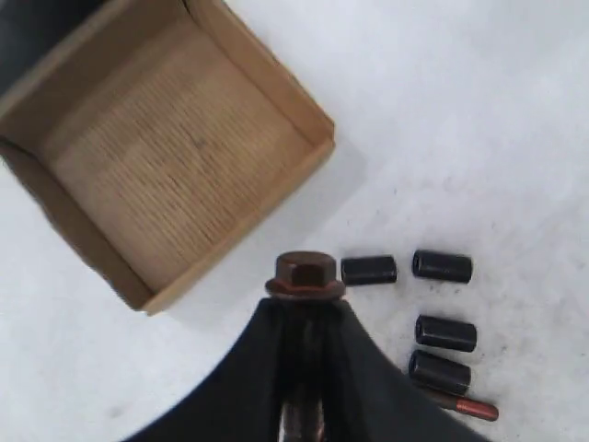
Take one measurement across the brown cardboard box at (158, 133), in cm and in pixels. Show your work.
Real span ≈ 16.5 cm
Edges: (56, 228), (258, 41)
Apparent span = √((258 − 56)² + (228 − 41)²) = 275 px
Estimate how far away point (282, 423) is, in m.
0.112
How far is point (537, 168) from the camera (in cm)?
31.2
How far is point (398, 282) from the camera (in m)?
0.302
